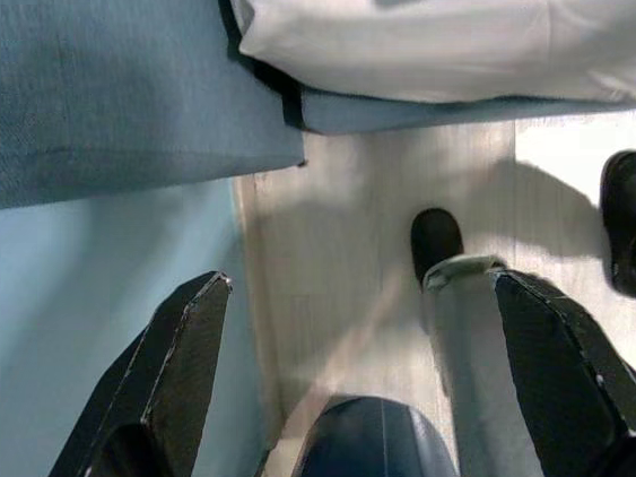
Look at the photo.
[request] Estimate depth: the surface at (595, 204).
[reply] Approx. 61.5 cm.
[request] Which of the floor at (338, 262) and the surface at (18, 95) is the camera farther from?
[reply] The floor at (338, 262).
[request] dist the surface at (286, 335) to the floor at (338, 262)?
[reply] Approx. 14.4 cm.
[request] Camera distance of the surface at (353, 365)?
[reply] Approx. 71.2 cm.
[request] 100 cm — is the surface at (286, 335) closer than that to the camera? True or false?
[reply] True.
[request] Where along the depth axis is the surface at (109, 66), counting from the camera?
[reply] Approx. 18.0 cm.
[request] what is distance of the surface at (67, 156) to the camera
[reply] Approx. 16.0 cm.
